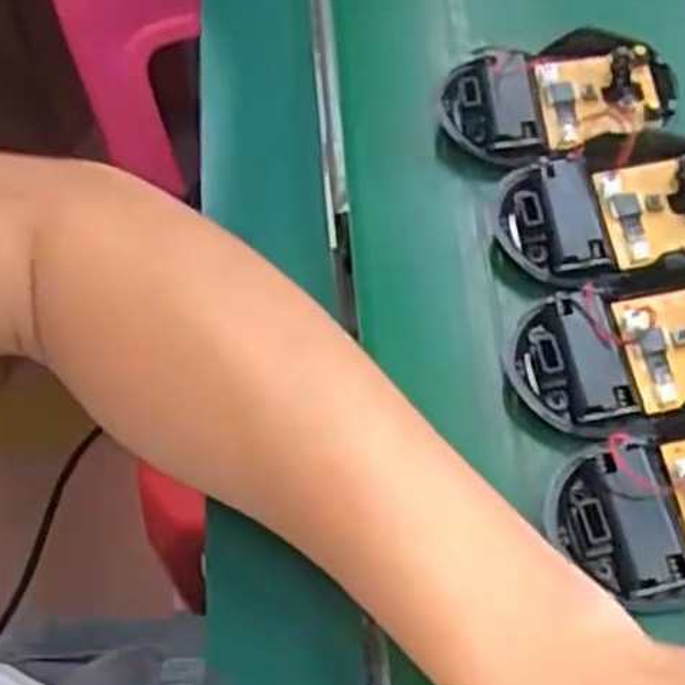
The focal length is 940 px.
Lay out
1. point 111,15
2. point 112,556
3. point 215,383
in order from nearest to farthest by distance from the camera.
point 215,383
point 112,556
point 111,15

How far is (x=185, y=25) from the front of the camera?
989 millimetres

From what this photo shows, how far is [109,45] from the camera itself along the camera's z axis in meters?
1.025

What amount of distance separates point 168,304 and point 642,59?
0.227 meters

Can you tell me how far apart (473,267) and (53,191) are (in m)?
0.150

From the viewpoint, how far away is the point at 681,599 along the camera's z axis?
11.14 inches

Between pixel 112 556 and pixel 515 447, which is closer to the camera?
pixel 515 447

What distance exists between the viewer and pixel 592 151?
369 millimetres

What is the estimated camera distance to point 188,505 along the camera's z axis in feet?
2.027

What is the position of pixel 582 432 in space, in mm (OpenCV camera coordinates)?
(82, 31, 316)

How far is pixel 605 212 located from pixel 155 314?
17.4 cm

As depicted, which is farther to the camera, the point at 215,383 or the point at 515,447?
the point at 515,447

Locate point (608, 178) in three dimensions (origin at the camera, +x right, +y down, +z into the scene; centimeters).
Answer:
(10.3, -6.3, 36.3)

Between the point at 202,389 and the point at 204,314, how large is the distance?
0.023 m

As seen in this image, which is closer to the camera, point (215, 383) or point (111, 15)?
point (215, 383)

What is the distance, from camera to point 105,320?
30.0 centimetres

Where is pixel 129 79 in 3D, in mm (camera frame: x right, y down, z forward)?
(-220, -273, 1043)

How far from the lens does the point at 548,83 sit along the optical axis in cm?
39.2

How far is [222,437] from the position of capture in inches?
11.59

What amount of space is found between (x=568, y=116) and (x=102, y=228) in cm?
19.0

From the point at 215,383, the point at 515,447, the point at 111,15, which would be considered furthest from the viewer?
the point at 111,15

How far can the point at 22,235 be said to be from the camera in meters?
0.297

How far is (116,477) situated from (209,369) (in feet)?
1.160
